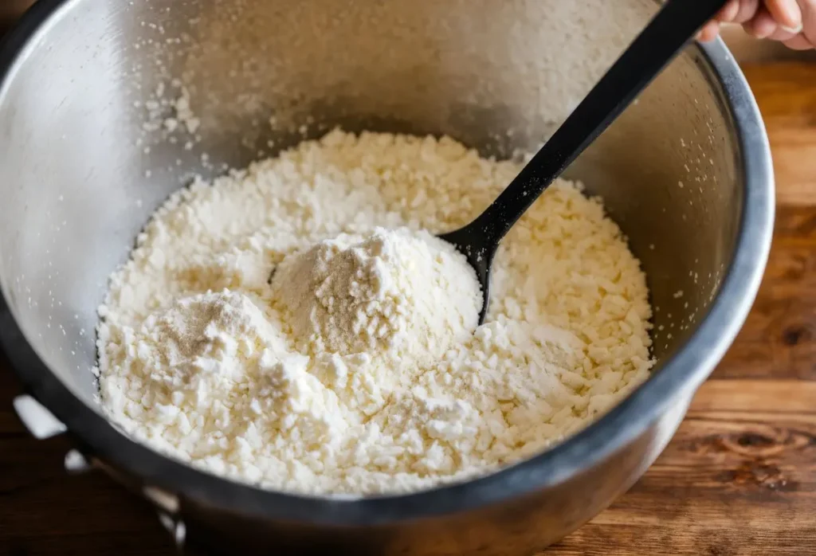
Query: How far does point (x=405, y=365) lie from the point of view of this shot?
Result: 15.0 in
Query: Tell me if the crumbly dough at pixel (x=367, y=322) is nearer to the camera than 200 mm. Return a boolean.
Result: false
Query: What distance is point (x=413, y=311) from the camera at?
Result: 15.1 in
